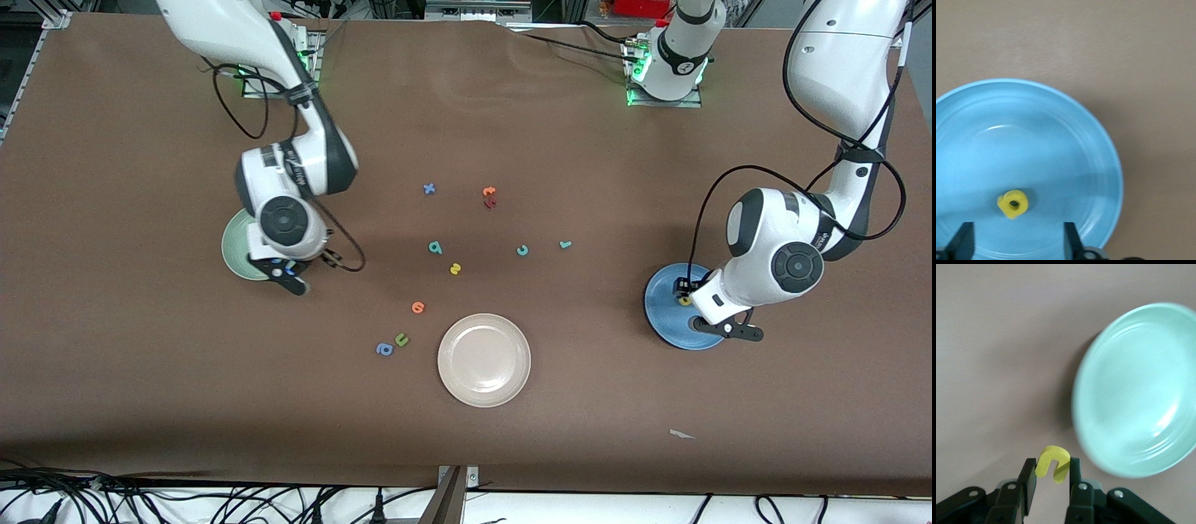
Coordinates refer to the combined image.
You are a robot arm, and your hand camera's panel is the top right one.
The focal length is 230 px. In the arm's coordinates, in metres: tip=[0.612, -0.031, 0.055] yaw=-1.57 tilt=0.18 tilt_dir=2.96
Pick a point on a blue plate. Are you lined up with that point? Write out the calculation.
Blue plate: at (960, 149)
Going straight down, the gripper lands at: (1023, 198)
Gap right in the image ≈ -0.057 m
Gap up in the image ≈ 0.045 m
Image right, in the arm's axes = (cos(yaw), sin(yaw)) = (cos(-1.57), sin(-1.57)) = (0.001, -1.000)
Image up, in the arm's axes = (-sin(yaw), cos(yaw)) = (1.000, 0.001)
Move = gap right × image right + gap up × image up = -0.057 × (0.001, -1.000) + 0.045 × (1.000, 0.001) = (0.045, 0.057) m
Goal = tip + move = (0.612, -0.031) + (0.045, 0.057) = (0.657, 0.026) m
Length of the move = √(0.045² + 0.057²) = 0.073 m
Lined up (within 0.02 m)? 0.073 ≥ 0.02, so no
